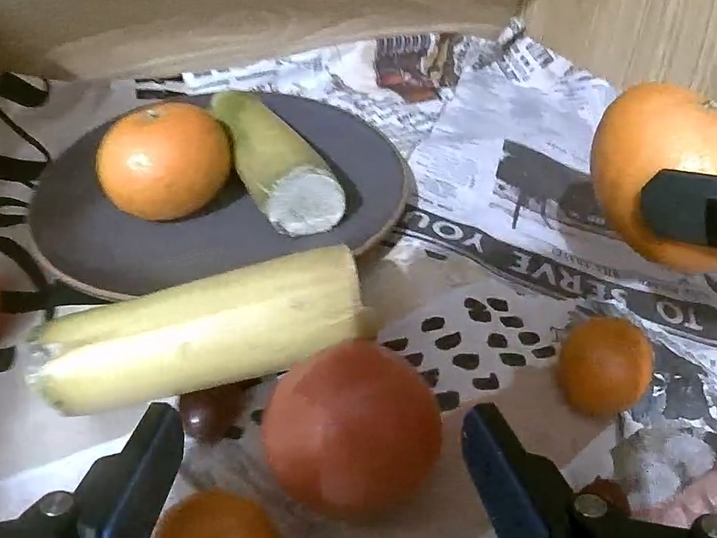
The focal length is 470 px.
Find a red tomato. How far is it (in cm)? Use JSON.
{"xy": [353, 421], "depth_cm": 10.5}
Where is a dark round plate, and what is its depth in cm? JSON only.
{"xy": [107, 252], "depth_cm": 19.4}
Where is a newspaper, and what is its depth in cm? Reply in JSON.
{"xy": [467, 293], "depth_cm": 19.3}
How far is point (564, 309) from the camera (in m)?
0.19
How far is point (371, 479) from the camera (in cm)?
10.3
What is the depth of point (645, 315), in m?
0.18
